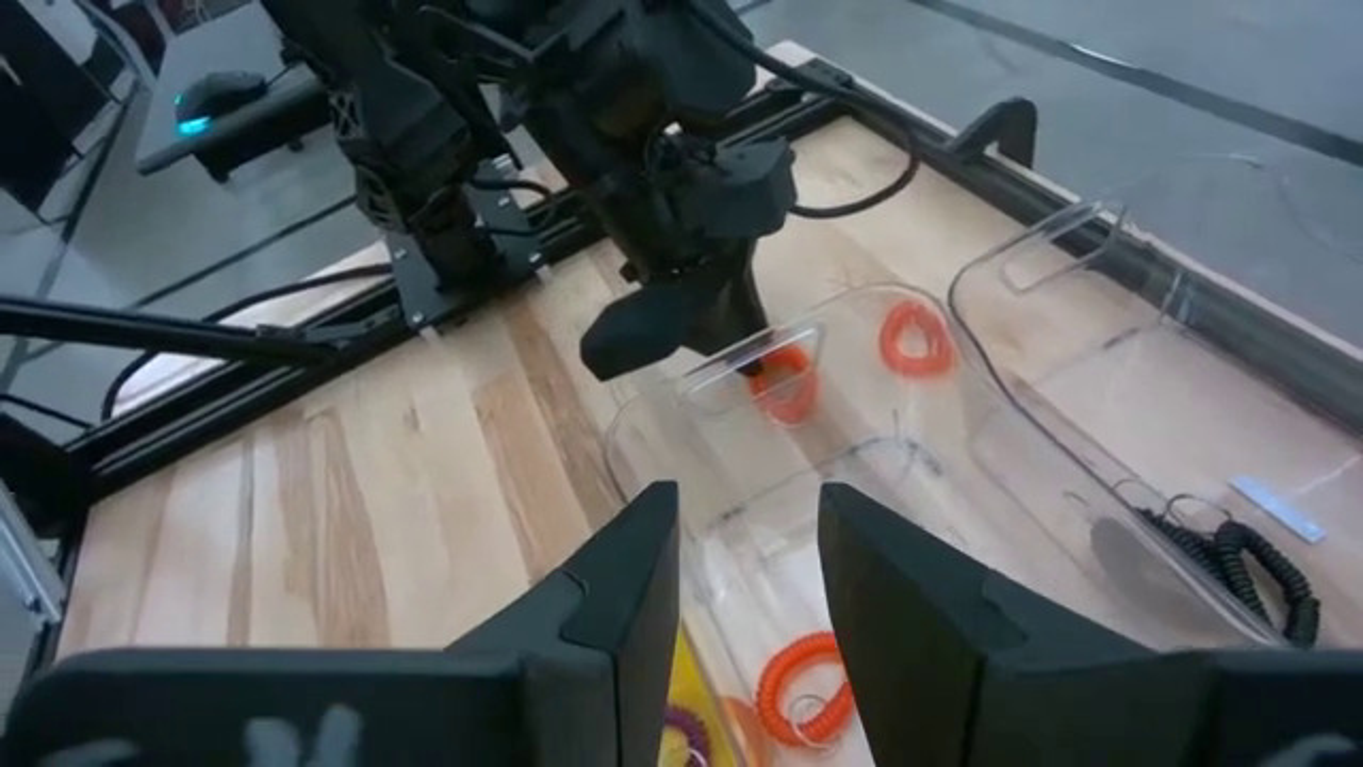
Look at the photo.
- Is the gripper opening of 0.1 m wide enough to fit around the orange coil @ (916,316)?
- Yes.
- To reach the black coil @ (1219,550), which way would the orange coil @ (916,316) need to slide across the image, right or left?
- Right.
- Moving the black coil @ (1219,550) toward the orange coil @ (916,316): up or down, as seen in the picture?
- Up.
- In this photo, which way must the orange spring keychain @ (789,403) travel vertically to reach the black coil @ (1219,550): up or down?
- Down.
